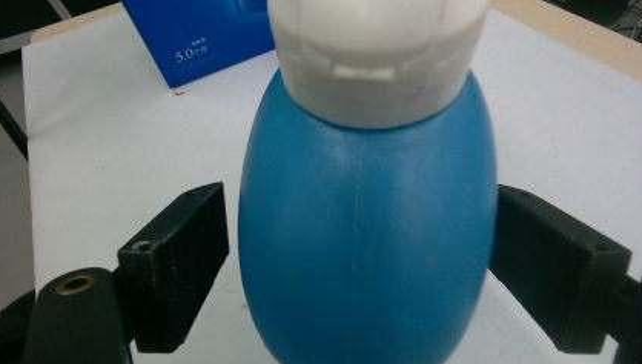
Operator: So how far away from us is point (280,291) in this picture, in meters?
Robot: 0.065 m
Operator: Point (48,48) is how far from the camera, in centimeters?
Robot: 41.2 cm
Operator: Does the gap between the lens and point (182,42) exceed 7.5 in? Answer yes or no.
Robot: yes
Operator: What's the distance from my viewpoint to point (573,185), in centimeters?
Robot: 23.9 cm
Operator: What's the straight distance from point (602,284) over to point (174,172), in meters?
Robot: 0.279 m
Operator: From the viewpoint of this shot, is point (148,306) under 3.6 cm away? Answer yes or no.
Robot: no
